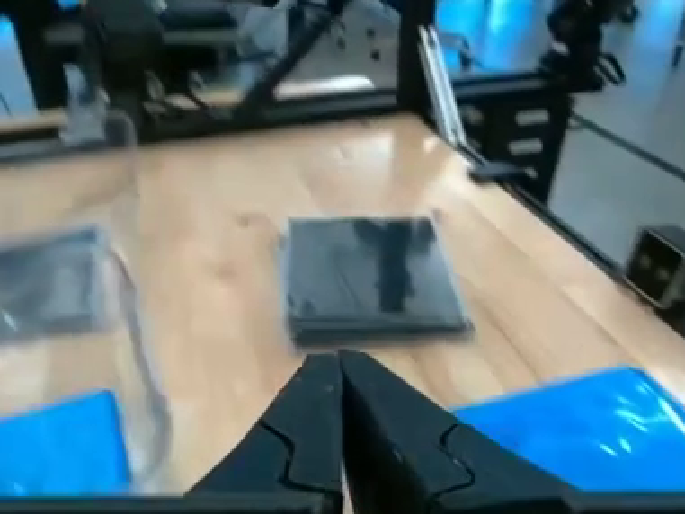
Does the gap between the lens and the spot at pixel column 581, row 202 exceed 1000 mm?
yes
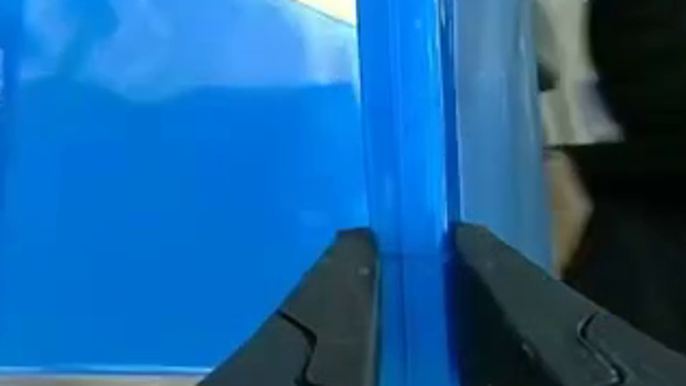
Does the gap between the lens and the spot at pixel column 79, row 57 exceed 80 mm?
yes
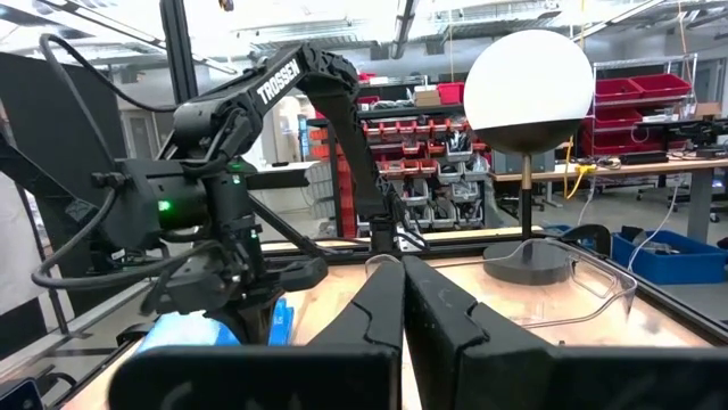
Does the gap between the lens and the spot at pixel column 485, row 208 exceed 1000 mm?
yes
